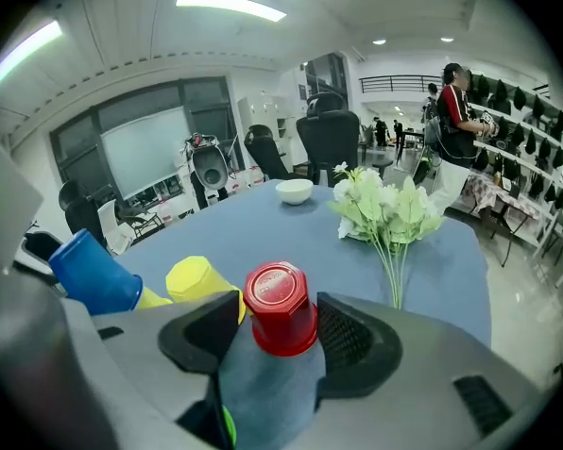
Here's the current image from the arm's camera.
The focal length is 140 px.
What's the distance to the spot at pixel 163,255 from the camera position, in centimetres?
27.3
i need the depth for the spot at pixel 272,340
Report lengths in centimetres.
10.4
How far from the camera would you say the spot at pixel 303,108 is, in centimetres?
328.8
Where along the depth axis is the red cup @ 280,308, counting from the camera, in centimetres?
8.4
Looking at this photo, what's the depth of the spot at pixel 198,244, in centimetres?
29.2
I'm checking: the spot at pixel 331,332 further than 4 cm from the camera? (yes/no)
Yes.
